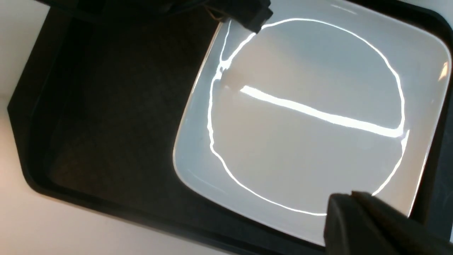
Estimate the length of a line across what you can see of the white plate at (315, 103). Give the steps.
Actual size ≈ 24.8 cm
Edges: (198, 74), (426, 157)
Apparent size = √((426 - 198)² + (157 - 74)²) = 243 px
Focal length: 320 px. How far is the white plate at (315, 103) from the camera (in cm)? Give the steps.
Distance = focal length · actual size / apparent size = 320 · 24.8 / 243 = 32.7 cm
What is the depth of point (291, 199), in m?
0.32
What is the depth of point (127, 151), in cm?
32.7
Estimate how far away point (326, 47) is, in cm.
34.7
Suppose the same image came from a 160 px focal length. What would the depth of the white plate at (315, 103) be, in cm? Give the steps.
Distance = focal length · actual size / apparent size = 160 · 24.8 / 243 = 16.3 cm
